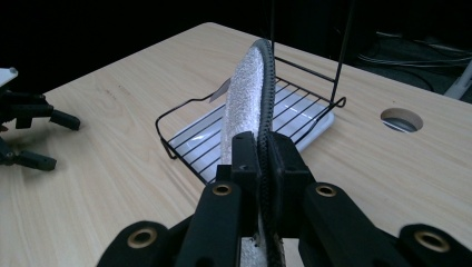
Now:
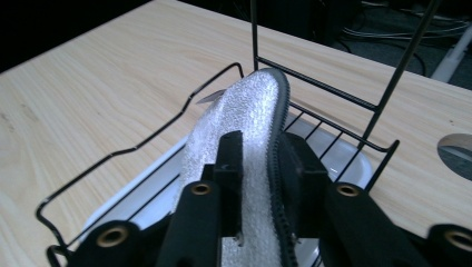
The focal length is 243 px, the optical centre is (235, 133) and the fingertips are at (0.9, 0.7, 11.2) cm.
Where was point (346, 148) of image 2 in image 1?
[320, 107]
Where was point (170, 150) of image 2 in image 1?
[212, 110]
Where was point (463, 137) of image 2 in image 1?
[400, 110]
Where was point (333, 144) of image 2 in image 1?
[312, 105]
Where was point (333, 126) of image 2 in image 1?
[315, 95]
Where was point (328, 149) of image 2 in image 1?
[308, 107]
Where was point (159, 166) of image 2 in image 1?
[205, 117]
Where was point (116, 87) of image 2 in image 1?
[179, 77]
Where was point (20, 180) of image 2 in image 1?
[125, 124]
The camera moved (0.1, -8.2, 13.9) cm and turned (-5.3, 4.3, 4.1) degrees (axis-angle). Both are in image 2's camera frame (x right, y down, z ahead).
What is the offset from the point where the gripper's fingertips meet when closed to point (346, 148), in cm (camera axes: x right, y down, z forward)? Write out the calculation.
In image 1: (320, 107)
Lens distortion: small
Without the rotation = (320, 107) rotated by (5.3, -4.3, -4.1) degrees = (298, 79)
Parallax in y = 79 − 148 = -69 px
Pixels from centre = 79 − 133 = -54 px
Depth = (focal length × move down − pixels from centre × move ahead) ÷ parallax = (243 × (-8.2) − (-54) × 13.9) ÷ (-69) = (-1992.6 − (-750.6)) ÷ (-69) = -1242 ÷ (-69) = 18.0 cm
Right of the camera = (x − centre x) × depth ÷ focal length = (346 − 235) × 18.0 ÷ 243 = 8.2 cm
Down from the camera = (y − centre y) × depth ÷ focal length = (148 − 133) × 18.0 ÷ 243 = 1.1 cm
From the fingertips = (right, down, depth) − fingertips = (8.2, 1.1, 18.0) − (0.9, 0.7, 11.2) = (7.3, 0.4, 6.8) cm
Is that point where the fingertips would close? no
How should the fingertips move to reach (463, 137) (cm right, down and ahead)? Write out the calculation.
In image 1: (400, 110)
Lens distortion: small
Without the rotation = (400, 110) rotated by (5.3, -4.3, -4.1) degrees = (374, 78)
Parallax in x = 374 − 463 = -89 px
Pixels from centre = 374 − 235 = 139 px
Depth = (focal length × move right − pixels from centre × move ahead) ÷ parallax = (243 × 0.1 − 139 × 13.9) ÷ (-89) = (24.3 − 1932.1) ÷ (-89) = -1907.8 ÷ (-89) = 21.4 cm
Right of the camera ≈ 20.3 cm
Down from the camera ≈ 0.4 cm
From the fingertips = (right, down, depth) − fingertips = (20.3, 0.4, 21.4) − (0.9, 0.7, 11.2) = (19.4, -0.3, 10.2) cm
Is that point where the fingertips would close? no
